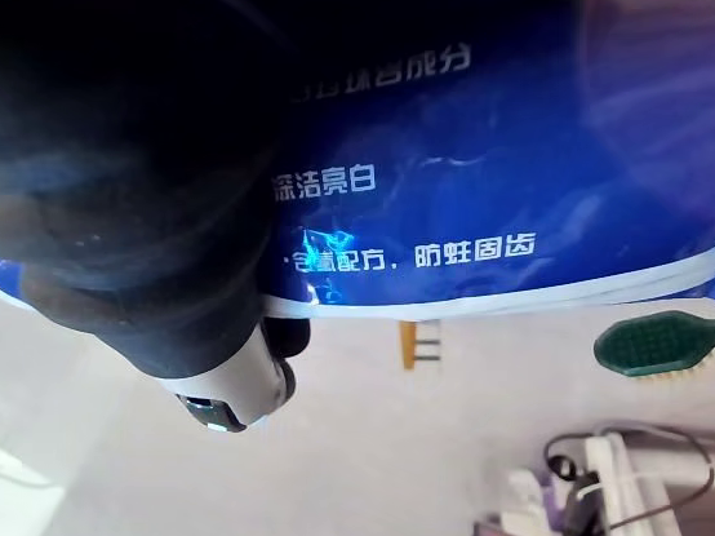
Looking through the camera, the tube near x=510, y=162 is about 7.0 cm away.
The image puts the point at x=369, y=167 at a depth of 7.5 cm.
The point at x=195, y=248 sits 6.2 cm from the camera.
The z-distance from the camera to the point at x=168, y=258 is 6.0 cm.
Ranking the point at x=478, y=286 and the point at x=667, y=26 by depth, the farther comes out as the point at x=478, y=286.
